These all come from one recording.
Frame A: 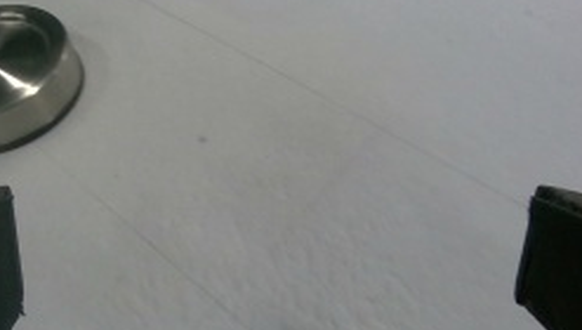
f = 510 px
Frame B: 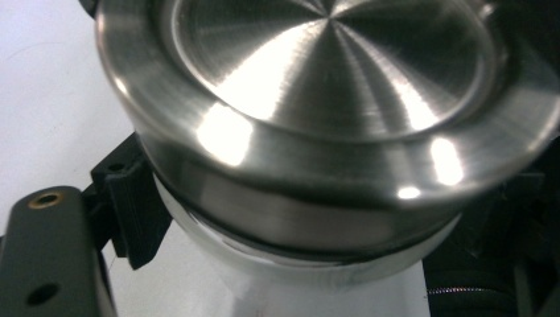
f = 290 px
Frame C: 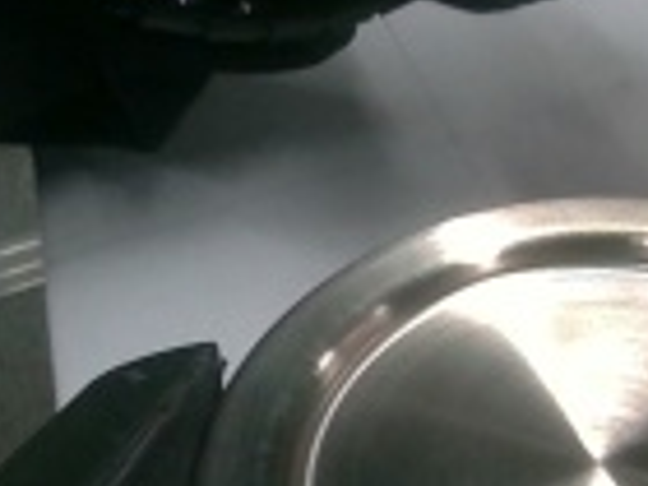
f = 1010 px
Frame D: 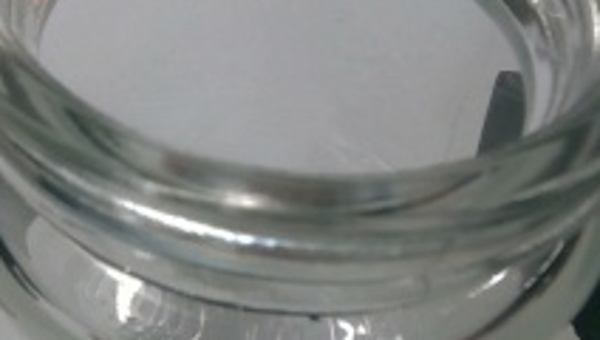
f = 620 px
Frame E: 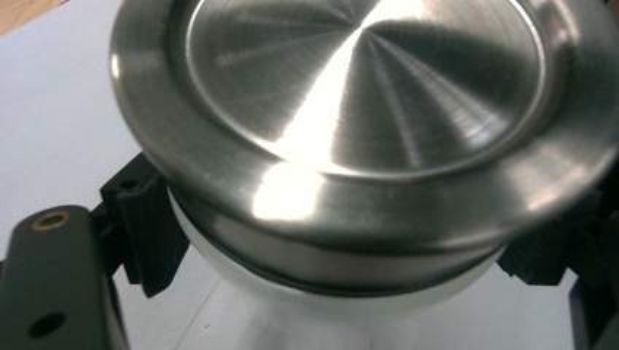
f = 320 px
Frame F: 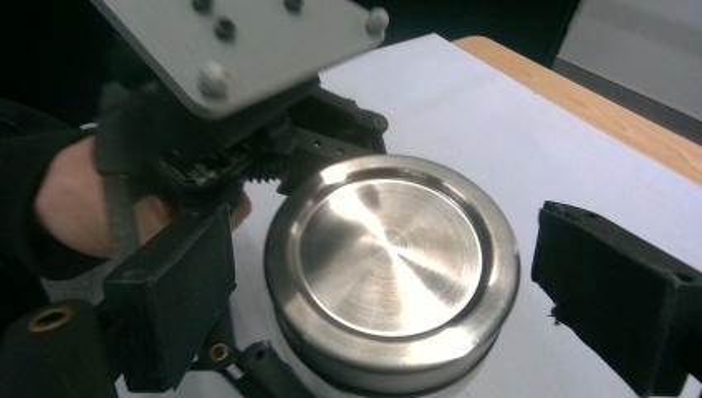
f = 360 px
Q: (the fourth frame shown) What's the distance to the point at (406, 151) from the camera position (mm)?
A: Roughly 225 millimeters.
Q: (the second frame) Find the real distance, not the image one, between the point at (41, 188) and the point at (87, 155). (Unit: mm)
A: That's roughly 35 millimeters.
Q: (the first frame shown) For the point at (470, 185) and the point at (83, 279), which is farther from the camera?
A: The point at (470, 185) is farther.
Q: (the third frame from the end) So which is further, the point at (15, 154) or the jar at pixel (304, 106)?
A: The jar at pixel (304, 106) is the more distant one.
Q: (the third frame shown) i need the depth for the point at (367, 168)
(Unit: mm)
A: The camera is 266 millimeters from the point at (367, 168).
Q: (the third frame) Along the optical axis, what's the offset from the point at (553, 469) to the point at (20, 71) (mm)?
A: 191 millimeters farther.
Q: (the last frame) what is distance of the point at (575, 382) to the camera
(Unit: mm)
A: Depth: 220 millimeters.
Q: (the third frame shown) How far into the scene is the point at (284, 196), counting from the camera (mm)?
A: Looks like 264 millimeters.
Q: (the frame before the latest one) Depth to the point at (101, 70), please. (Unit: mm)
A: 269 millimeters, roughly.
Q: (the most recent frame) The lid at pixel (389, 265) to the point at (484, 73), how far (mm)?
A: My estimate is 451 millimeters.
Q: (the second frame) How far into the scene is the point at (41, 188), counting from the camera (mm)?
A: Close to 194 millimeters.
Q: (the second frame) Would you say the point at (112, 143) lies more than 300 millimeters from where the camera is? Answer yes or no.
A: No.
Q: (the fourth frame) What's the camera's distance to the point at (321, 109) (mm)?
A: 232 millimeters from the camera.
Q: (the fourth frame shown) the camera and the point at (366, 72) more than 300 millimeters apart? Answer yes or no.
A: No.
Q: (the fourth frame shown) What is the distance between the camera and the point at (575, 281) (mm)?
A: Looks like 85 millimeters.
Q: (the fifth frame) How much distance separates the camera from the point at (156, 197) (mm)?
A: It's roughly 77 millimeters from the lens.
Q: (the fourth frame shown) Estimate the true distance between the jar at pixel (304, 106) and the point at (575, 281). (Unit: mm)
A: Roughly 156 millimeters.
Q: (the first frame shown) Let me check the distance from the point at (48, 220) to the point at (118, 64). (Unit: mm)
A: 82 millimeters
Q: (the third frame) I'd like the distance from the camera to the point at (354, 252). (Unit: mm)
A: Approximately 244 millimeters.
